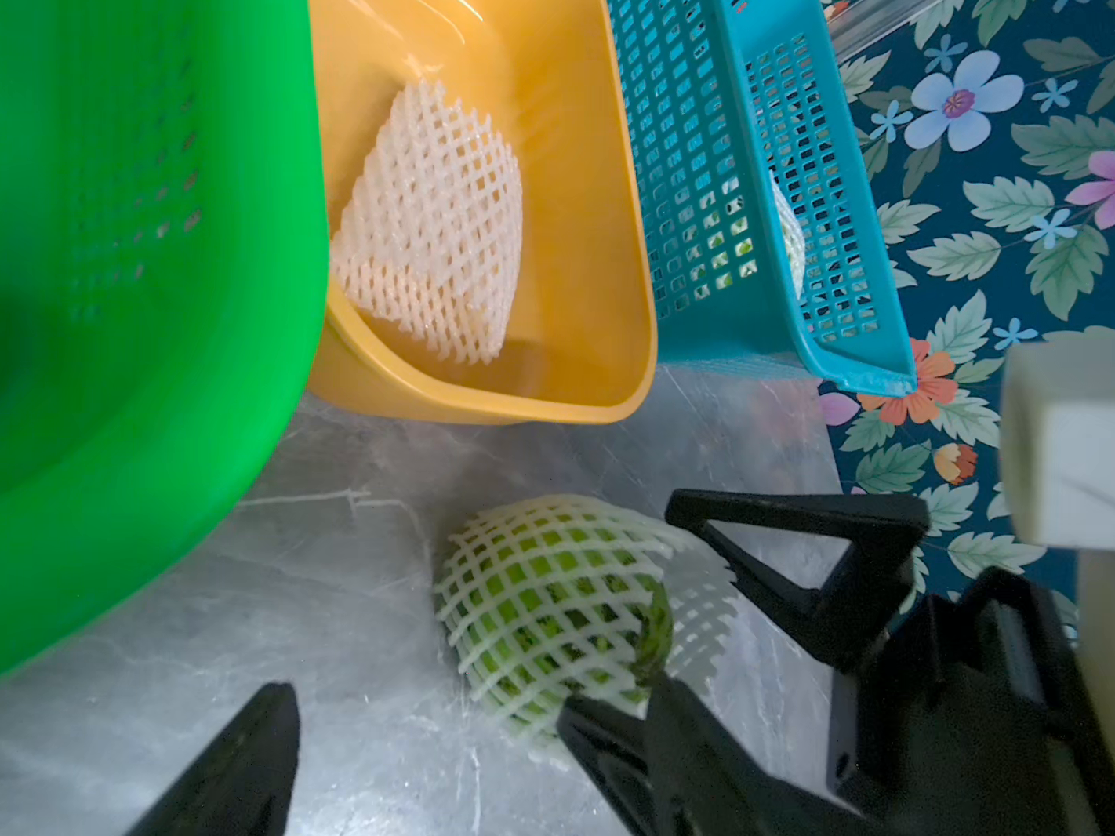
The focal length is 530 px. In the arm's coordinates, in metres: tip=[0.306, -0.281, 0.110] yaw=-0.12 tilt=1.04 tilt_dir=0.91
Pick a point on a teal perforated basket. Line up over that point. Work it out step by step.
Teal perforated basket: pixel (717, 140)
Going straight down, the gripper lands at: (281, 671)
Gap right in the image ~ 0.155 m
Gap up in the image ~ 0.228 m
Image right, in the arm's axes = (cos(yaw), sin(yaw)) = (cos(-0.12), sin(-0.12)) = (0.993, -0.120)
Image up, in the arm's axes = (-sin(yaw), cos(yaw)) = (0.120, 0.993)
Move = gap right * image right + gap up * image up = 0.155 * (0.993, -0.120) + 0.228 * (0.120, 0.993) = (0.181, 0.208) m
Target = tip + move = (0.306, -0.281) + (0.181, 0.208) = (0.487, -0.073) m
Length of the move = sqrt(0.181**2 + 0.208**2) = 0.276 m
Lined up already (within 0.02 m)? 0.276 >= 0.02, so no
